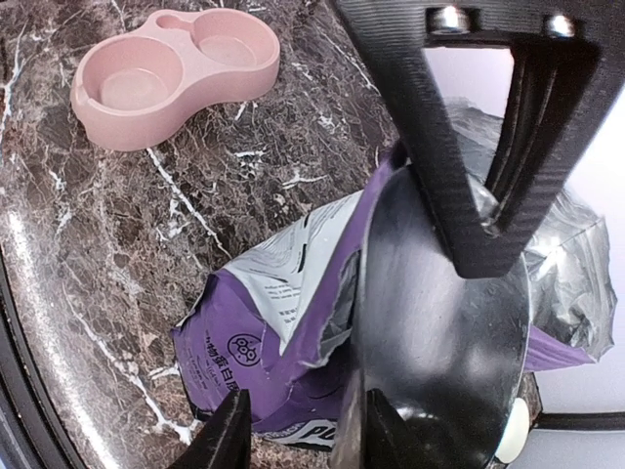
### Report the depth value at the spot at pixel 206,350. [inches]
~7.3 in

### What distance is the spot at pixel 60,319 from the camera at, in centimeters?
~26.3 cm

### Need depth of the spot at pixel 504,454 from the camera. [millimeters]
~381 mm

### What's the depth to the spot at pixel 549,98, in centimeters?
~6.1 cm

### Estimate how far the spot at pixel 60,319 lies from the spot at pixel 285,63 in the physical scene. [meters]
~0.473 m

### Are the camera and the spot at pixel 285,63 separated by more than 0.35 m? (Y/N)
Y

